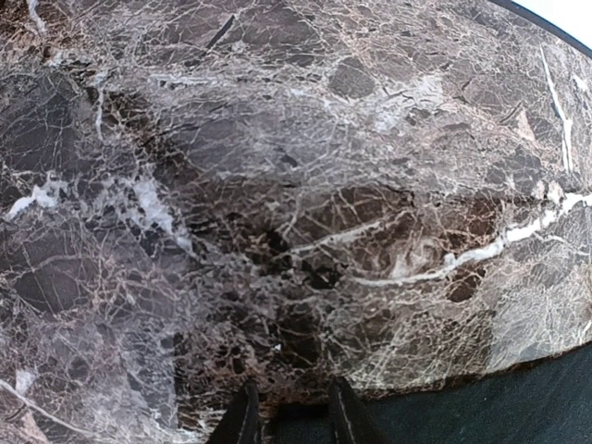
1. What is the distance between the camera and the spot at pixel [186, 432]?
around 92 millimetres
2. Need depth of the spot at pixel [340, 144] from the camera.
around 101 millimetres
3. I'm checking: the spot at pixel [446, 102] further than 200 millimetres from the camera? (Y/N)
N
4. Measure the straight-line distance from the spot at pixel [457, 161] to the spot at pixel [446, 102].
around 24 millimetres
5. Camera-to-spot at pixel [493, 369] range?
around 107 millimetres
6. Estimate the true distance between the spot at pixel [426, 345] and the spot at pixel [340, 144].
around 78 millimetres
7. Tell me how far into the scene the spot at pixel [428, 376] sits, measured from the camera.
around 103 millimetres
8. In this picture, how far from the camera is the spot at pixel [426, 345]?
around 103 millimetres
